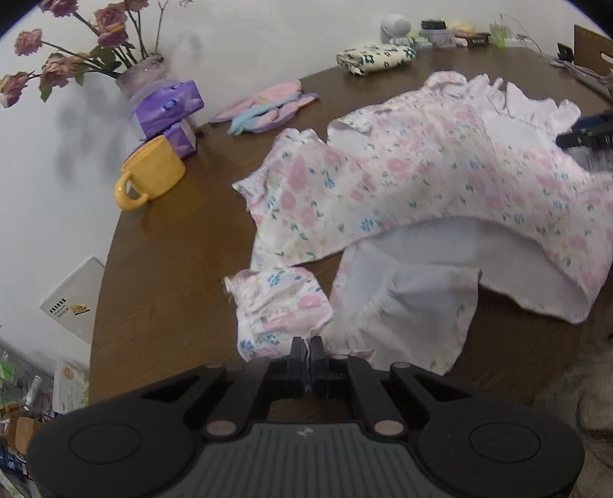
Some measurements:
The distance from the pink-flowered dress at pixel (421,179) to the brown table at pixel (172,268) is 26.3 cm.
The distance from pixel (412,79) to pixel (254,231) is 45.8 cm.
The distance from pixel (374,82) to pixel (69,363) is 168.3 cm.
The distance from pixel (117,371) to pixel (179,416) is 22.8 cm.
